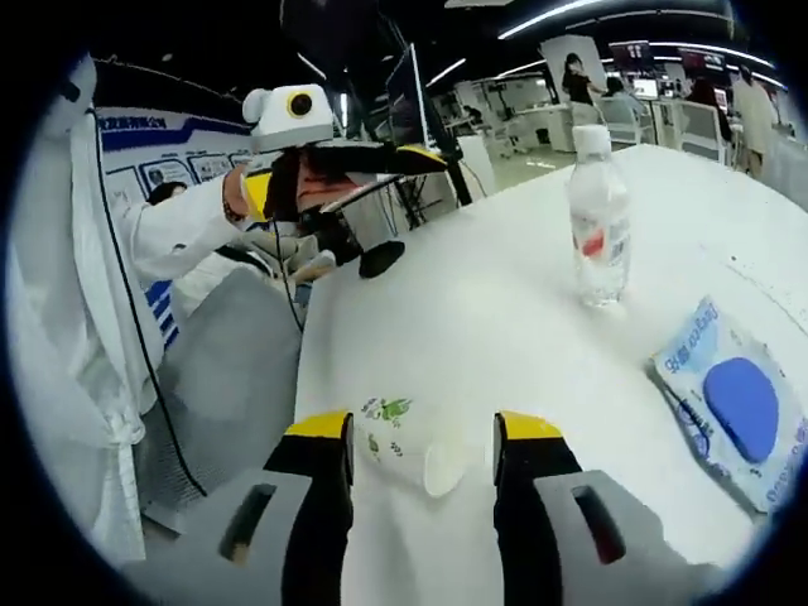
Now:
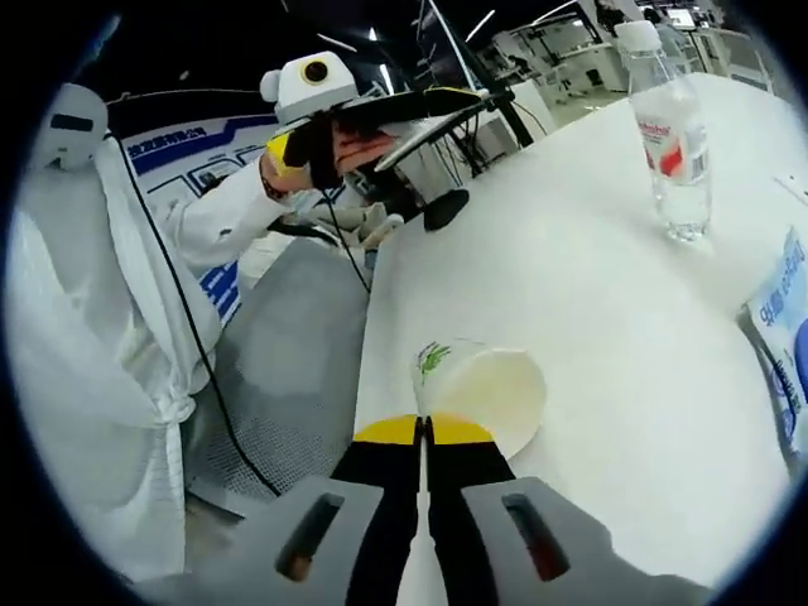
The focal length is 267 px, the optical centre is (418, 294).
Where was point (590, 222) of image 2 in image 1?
[513, 288]
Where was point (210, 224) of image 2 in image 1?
[167, 235]
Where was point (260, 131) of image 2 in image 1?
[215, 139]
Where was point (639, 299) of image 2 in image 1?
[551, 357]
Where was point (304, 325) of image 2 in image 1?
[241, 355]
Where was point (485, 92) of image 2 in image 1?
[437, 151]
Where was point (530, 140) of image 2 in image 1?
[469, 200]
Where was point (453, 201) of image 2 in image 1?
[390, 252]
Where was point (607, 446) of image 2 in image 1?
hidden
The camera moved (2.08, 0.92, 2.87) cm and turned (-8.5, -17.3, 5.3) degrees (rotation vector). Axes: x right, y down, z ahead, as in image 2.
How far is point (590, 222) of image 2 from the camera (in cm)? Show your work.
In image 1: (513, 288)
Lens distortion: too large to triangulate
Depth ~ 22.8 cm
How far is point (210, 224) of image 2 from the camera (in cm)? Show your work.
In image 1: (167, 235)
Lens distortion: too large to triangulate
Depth ~ 25.8 cm
